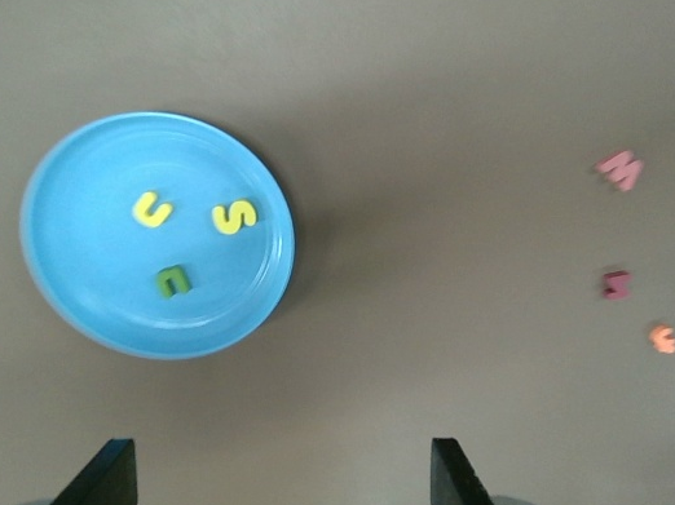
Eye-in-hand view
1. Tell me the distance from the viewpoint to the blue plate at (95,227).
around 37.5 cm
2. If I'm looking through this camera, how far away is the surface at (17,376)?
around 41.8 cm
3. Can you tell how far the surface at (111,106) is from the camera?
around 35.4 cm
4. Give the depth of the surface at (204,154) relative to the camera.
around 36.5 cm
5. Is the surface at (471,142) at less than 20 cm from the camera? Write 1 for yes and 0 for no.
0
